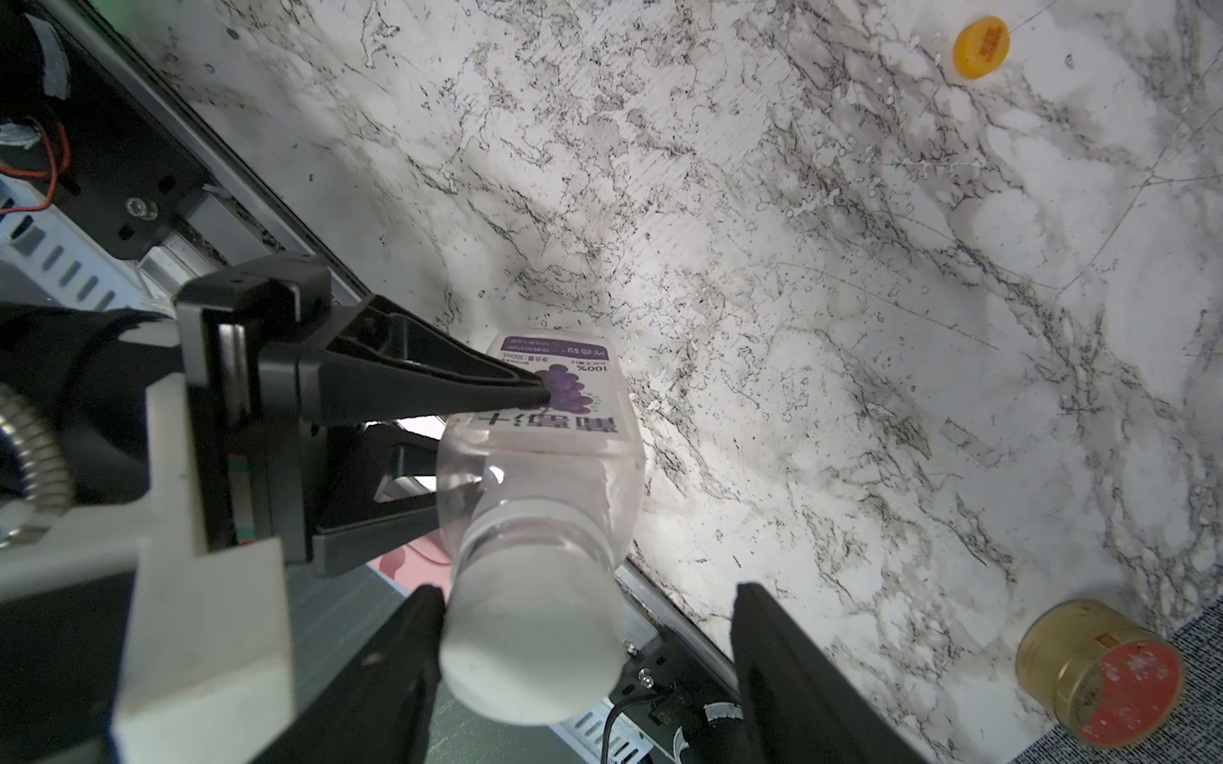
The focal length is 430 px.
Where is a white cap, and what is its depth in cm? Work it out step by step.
Position in the image: (532, 648)
Edge pixels: (443, 634), (620, 634)
Apparent span = 620 - 443 = 177 px
Physical span: about 3.6 cm
Depth = focal length * physical span / apparent span = 430 * 3.6 / 177 = 8.7 cm
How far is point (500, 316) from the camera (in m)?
0.276
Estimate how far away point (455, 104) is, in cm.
25.0
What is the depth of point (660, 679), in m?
0.332
